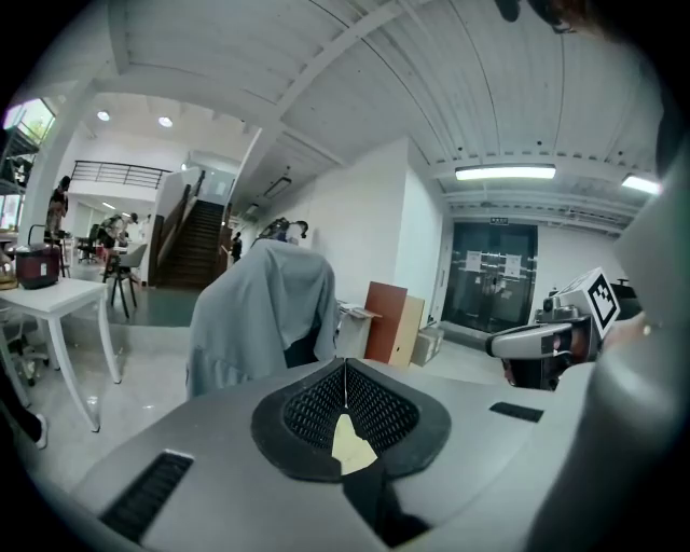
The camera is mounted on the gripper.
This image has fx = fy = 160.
Input: the surface at (472,149) or the surface at (427,166) nearer to camera
Output: The surface at (472,149), by the look of it.
Input: the surface at (344,205) or the surface at (308,258) nearer to camera
Output: The surface at (308,258), by the look of it.
Input: the surface at (300,164) or the surface at (306,135) nearer to camera
Output: The surface at (306,135), by the look of it.
Input: From the camera, how far is the surface at (451,283)? Measure in m. A rough figure will do.
Output: 3.4 m.
